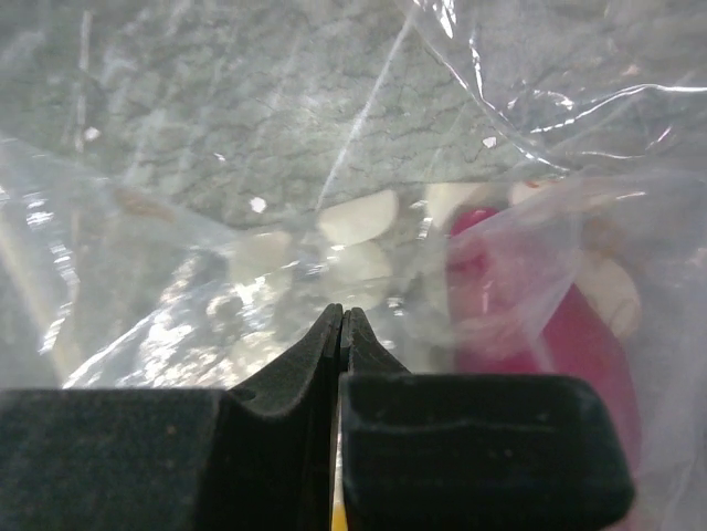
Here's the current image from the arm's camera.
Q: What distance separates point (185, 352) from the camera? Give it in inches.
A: 8 in
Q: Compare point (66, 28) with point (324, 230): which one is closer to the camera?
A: point (324, 230)
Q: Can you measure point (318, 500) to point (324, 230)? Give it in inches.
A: 5 in
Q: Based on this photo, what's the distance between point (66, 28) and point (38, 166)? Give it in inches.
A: 3 in
